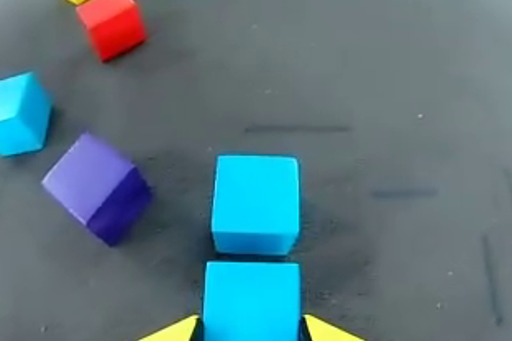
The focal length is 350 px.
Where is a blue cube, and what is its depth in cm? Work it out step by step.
Pixel: (250, 309)
Edge pixels: (204, 310), (299, 310)
Size in pixels = 299 − 204 = 95 px
Physical size ≈ 2.9 cm
Distance = focal length × physical size ÷ size in pixels = 350 × 2.9 ÷ 95 = 10.7 cm
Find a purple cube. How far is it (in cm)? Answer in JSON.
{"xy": [100, 189], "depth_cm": 11.9}
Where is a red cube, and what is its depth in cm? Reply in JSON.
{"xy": [112, 22], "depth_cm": 16.5}
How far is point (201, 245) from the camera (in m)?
0.14
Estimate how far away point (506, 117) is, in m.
0.19
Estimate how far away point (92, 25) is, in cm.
15.8
